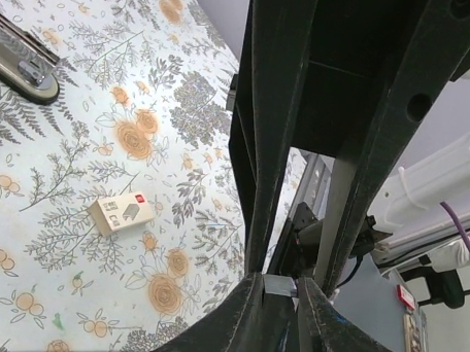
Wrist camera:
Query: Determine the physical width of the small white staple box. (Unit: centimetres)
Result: 3.0
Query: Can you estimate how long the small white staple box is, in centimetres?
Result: 5.3
